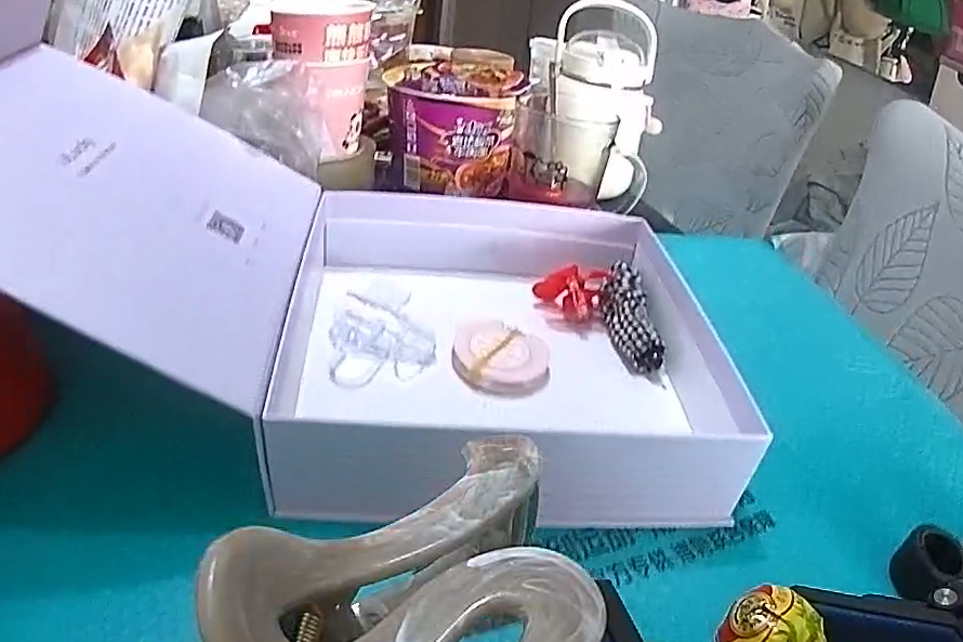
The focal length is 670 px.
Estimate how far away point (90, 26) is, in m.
0.45
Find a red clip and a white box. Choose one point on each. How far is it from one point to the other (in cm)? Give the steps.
Red clip: at (577, 292), depth ≈ 40.4 cm
White box: at (71, 191), depth ≈ 26.0 cm
Gap in the image plane ≈ 25.8 cm
Depth gap = 40.4 - 26.0 = 14.4 cm
Distance = √(gap in the image plane² + depth gap²) = √(25.8² + 14.4²) = 29.5 cm
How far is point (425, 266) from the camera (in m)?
0.45
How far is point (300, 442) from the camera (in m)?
0.26
